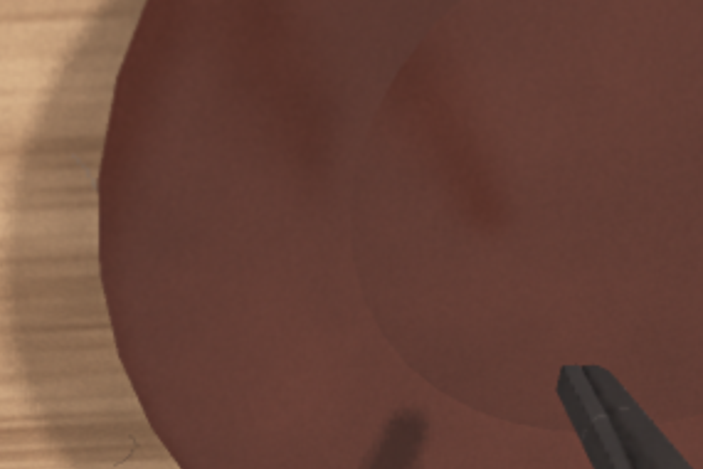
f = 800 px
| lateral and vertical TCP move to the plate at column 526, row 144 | right: 4.8 cm; up: 2.3 cm |
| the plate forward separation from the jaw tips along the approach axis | 2.0 cm |
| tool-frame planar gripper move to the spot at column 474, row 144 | right: 4.0 cm; up: 2.3 cm |
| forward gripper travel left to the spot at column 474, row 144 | 2.0 cm |
